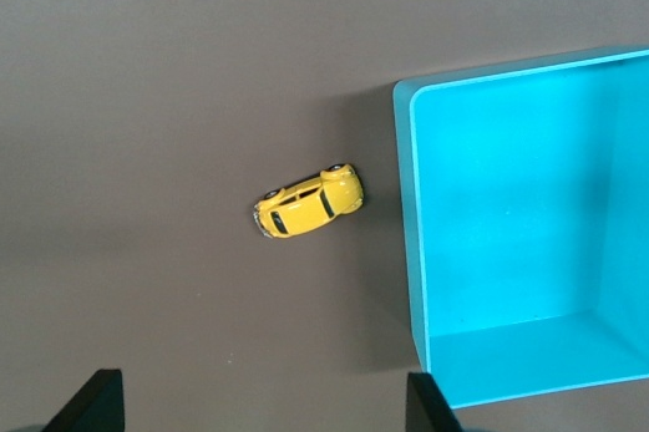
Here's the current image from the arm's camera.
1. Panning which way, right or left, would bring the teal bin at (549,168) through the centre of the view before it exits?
right
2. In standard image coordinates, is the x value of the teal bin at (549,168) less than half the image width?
no
